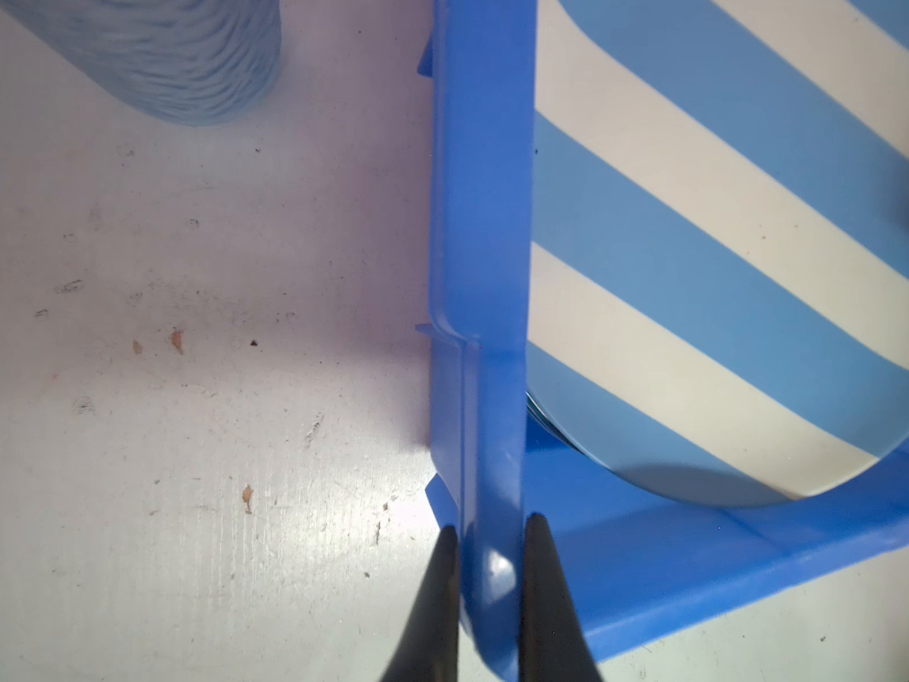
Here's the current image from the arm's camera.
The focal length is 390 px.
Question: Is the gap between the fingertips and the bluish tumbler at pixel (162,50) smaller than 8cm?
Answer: no

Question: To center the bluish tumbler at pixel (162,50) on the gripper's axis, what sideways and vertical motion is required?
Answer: 7.3cm left, 10.2cm up

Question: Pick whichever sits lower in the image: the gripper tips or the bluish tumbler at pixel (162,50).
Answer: the gripper tips

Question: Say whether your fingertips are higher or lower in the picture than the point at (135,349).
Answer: lower

